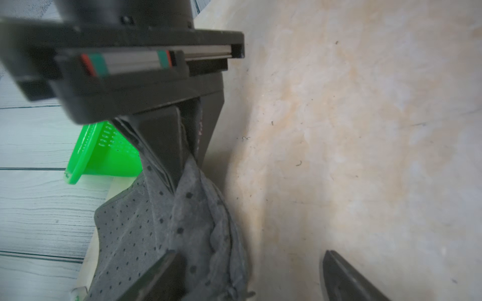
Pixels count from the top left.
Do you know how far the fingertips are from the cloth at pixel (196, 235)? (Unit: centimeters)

2.9 centimeters.

